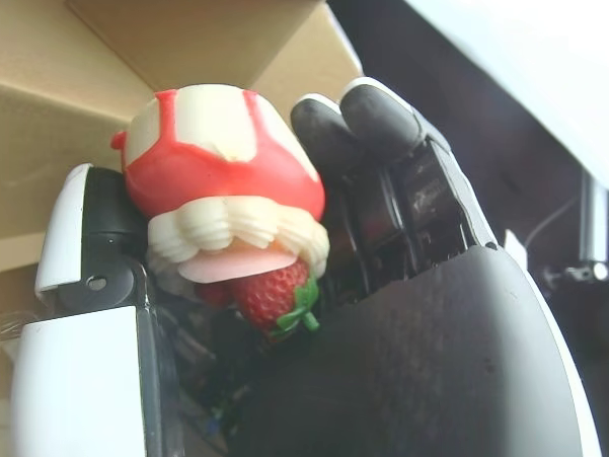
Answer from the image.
Camera distance of pixel [397, 62]?

44.9 cm.

Pixel [425, 45] vs pixel [275, 64]: is the first one farther from the camera?

Yes.

Camera distance of pixel [412, 5]?

39.4 cm.

Which would the camera see as farther away: pixel [558, 261] or pixel [274, 81]?

Pixel [558, 261].

